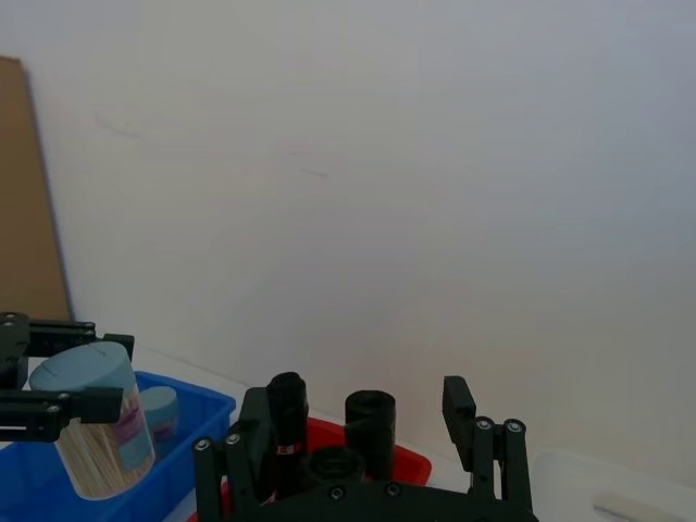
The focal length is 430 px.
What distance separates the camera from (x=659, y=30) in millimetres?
346

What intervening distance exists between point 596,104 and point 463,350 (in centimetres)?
28.4

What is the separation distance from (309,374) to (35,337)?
0.407 metres

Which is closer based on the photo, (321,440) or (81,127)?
(321,440)

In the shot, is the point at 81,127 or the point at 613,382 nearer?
the point at 613,382

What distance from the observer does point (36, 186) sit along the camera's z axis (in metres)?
0.735

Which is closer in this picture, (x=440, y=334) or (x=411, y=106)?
(x=411, y=106)

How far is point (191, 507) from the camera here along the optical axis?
1.536 feet

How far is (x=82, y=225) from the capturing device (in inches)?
30.28

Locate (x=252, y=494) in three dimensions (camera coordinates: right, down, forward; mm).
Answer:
(-27, 67, 122)

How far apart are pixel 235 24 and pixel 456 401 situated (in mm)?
538

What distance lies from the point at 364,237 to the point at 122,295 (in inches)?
19.92

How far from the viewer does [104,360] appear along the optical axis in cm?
24.4

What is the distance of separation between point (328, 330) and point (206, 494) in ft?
1.514

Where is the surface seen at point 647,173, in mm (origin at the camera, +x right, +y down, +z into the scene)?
(264, -77, 371)

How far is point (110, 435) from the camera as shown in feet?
0.790

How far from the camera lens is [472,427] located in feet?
0.463

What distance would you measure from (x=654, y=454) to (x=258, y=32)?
0.634 meters

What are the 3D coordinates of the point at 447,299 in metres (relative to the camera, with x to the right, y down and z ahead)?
(0.116, 0.043, 0.490)

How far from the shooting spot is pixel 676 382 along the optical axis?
40.0 centimetres

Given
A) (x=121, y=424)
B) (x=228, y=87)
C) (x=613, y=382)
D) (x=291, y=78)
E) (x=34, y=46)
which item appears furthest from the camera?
(x=34, y=46)

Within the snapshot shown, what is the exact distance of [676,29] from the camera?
0.341 metres

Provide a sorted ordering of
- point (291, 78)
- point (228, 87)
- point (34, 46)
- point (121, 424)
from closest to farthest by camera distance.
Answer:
point (121, 424)
point (291, 78)
point (228, 87)
point (34, 46)
